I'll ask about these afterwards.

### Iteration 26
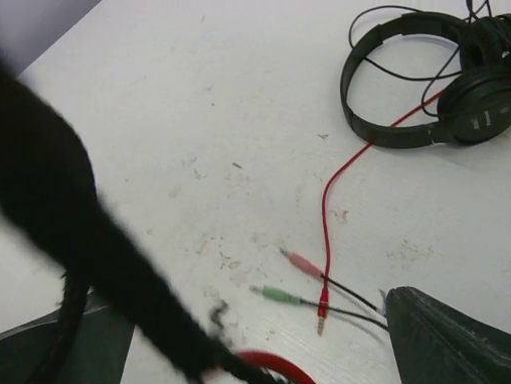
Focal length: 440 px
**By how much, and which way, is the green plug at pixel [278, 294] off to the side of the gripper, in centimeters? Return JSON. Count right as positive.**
{"right_cm": 1.2}

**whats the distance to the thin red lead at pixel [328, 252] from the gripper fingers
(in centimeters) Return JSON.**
{"result_cm": 23.9}


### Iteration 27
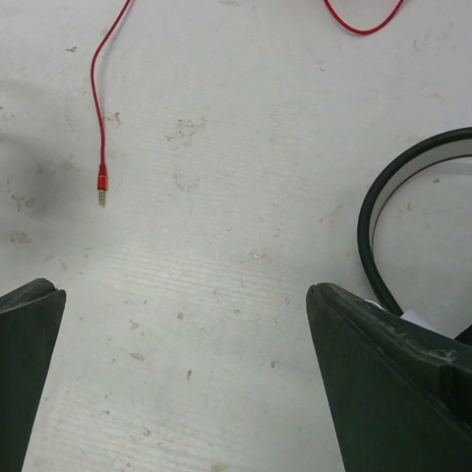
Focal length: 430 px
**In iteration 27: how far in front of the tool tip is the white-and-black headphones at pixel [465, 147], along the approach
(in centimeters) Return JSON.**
{"result_cm": 15.1}

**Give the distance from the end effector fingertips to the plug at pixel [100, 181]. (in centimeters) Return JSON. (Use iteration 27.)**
{"result_cm": 23.9}

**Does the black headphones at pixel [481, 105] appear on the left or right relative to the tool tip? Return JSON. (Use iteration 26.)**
{"result": "right"}

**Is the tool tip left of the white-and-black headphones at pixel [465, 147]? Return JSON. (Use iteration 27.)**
{"result": true}

